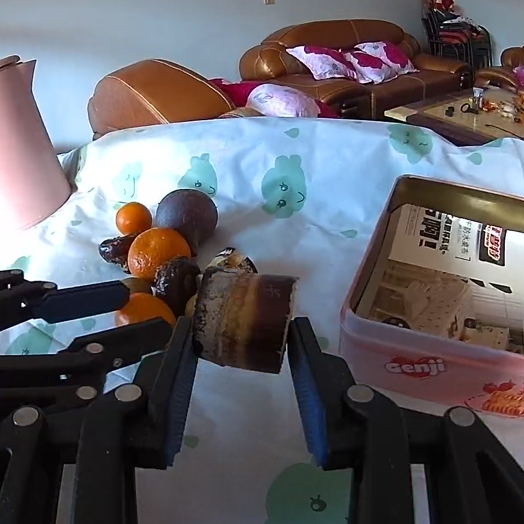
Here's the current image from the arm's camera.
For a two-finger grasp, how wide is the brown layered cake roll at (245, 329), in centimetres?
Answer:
I'd estimate 3 cm.
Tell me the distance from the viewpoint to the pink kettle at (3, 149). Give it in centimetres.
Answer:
Approximately 34 cm.
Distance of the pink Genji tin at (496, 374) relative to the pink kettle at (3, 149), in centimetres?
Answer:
Somewhere around 49 cm.
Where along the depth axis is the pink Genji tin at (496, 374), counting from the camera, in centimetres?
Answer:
12 cm.
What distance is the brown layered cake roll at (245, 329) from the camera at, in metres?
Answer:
About 0.10 m.
